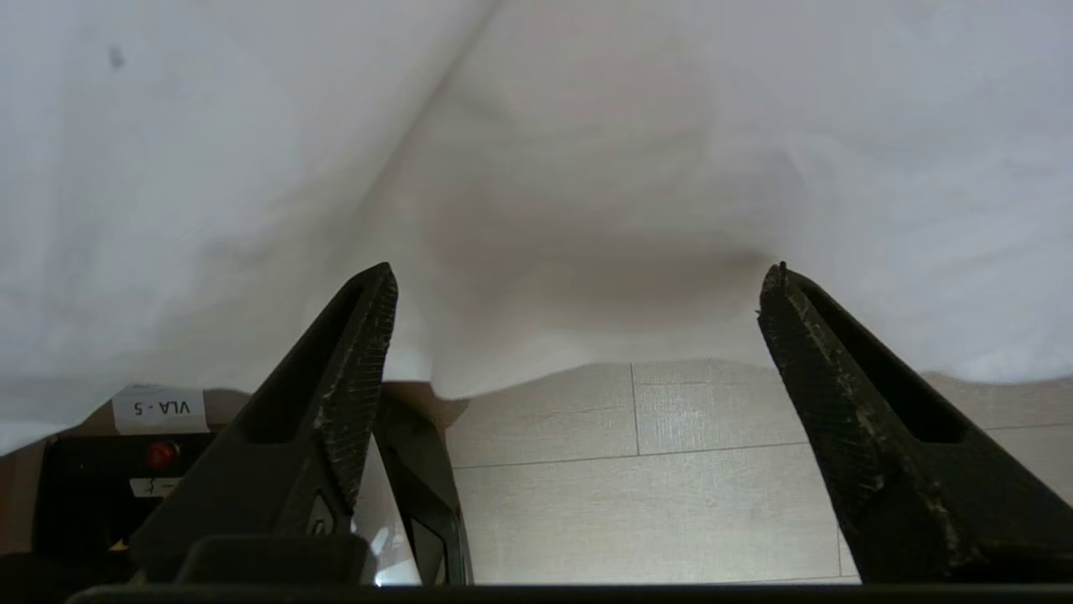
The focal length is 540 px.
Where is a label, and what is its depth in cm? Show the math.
Position in the image: (160, 408)
Endpoints: (112, 410), (205, 408)
Size in pixels = sqrt((205 - 112)^2 + (410 - 408)^2) = 93 px
Actual size: about 10.6 cm
Distance from the camera = focal length * actual size / size in pixels = 540 * 10.6 / 93 = 61.5 cm
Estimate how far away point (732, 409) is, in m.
0.780
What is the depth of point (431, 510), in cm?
61.4
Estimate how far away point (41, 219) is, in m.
0.142
